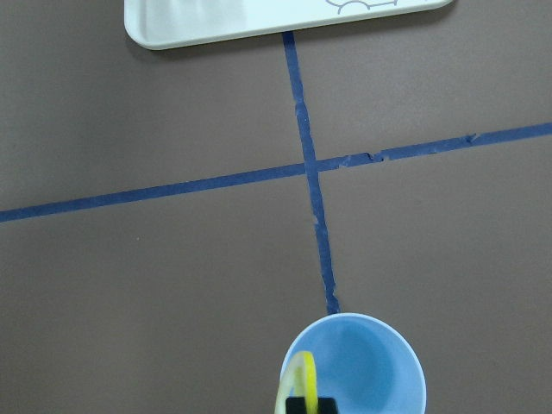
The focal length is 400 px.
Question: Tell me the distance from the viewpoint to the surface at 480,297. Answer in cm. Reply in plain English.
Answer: 29.2 centimetres, roughly.

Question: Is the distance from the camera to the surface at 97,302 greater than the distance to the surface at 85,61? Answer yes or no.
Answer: No

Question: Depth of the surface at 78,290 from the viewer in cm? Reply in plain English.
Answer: That's 32.5 centimetres.

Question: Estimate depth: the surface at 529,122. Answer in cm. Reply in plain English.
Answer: Somewhere near 31.8 centimetres.

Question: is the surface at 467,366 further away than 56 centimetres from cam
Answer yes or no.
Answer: No

